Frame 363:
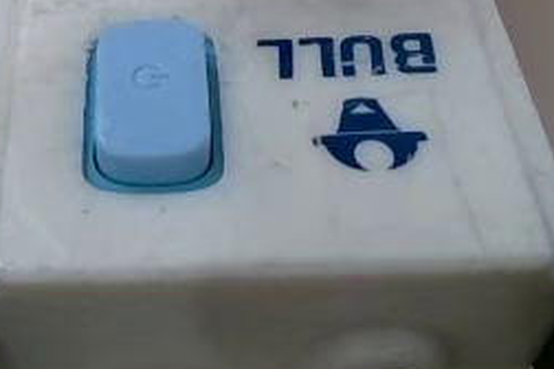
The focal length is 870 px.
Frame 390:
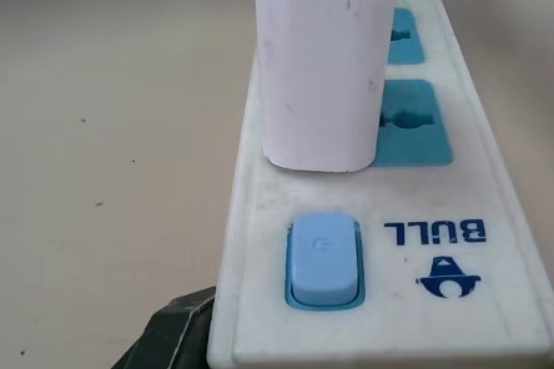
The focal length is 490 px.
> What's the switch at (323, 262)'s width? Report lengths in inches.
0.5 inches wide.
